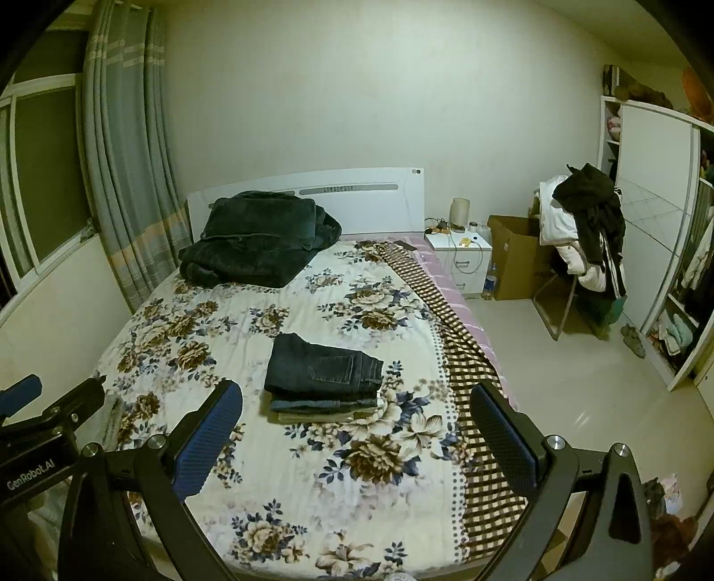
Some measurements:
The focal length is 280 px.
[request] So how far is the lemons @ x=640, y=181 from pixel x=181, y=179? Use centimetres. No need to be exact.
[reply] I can't see the lemons here.
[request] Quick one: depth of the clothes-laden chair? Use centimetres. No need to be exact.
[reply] 119 centimetres
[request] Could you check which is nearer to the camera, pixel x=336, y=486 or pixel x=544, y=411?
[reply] pixel x=336, y=486
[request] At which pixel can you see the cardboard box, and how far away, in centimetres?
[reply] x=513, y=255, 170 centimetres
